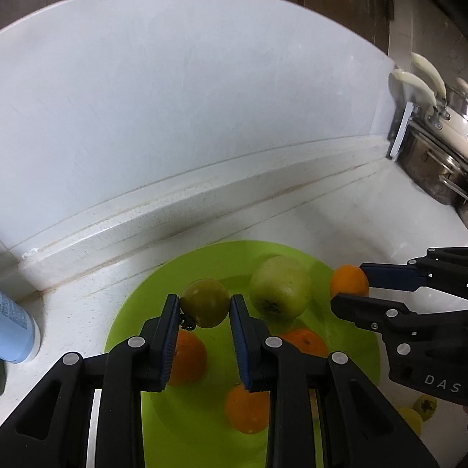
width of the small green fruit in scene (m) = 0.026
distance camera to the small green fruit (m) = 0.109
